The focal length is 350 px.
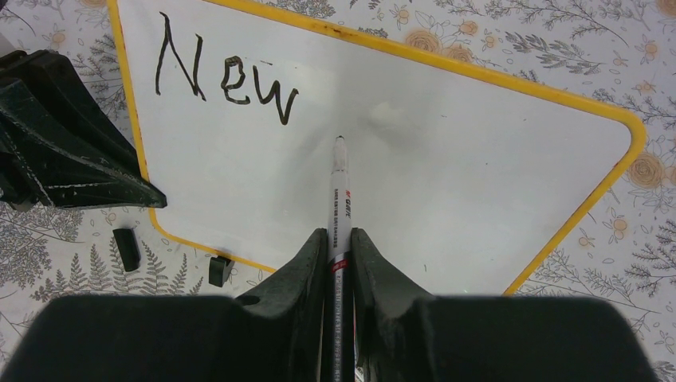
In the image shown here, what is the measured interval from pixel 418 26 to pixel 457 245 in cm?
25.8

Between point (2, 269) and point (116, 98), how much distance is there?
0.635ft

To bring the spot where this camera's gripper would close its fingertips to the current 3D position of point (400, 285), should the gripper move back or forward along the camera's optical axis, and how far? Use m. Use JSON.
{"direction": "back", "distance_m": 0.063}

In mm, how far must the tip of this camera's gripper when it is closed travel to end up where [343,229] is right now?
16

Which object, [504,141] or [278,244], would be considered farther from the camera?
[278,244]

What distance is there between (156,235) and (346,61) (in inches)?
10.13

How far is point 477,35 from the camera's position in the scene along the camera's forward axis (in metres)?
0.373

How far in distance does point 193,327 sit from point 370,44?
0.171 m

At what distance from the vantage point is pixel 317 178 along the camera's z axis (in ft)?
0.766

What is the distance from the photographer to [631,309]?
325mm

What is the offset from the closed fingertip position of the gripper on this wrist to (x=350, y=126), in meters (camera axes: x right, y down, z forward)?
(0.006, -0.059, 0.055)

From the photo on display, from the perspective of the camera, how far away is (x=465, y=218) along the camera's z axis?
22.1cm

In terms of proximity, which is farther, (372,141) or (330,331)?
(372,141)

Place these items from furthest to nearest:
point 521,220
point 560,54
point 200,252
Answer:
point 560,54 → point 200,252 → point 521,220

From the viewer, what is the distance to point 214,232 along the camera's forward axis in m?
0.294

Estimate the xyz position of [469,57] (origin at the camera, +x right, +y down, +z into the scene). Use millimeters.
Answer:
(138, -148, 368)

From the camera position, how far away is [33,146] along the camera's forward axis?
0.233 metres

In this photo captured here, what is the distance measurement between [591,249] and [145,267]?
0.431 meters

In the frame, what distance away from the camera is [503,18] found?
1.238ft

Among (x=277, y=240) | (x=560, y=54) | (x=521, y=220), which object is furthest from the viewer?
(x=560, y=54)

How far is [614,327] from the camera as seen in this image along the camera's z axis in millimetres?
32

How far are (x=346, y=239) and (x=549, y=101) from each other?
12.6 centimetres

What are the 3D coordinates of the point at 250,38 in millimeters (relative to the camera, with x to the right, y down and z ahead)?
(-50, -86, 188)

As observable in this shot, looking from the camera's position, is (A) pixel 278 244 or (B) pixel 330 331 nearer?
(B) pixel 330 331

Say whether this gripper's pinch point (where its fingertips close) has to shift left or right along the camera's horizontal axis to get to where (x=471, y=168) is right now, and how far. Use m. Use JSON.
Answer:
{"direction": "right", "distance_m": 0.077}

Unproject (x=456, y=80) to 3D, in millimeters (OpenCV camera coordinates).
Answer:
(59, -58, 175)

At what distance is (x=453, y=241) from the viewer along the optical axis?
23.4 centimetres
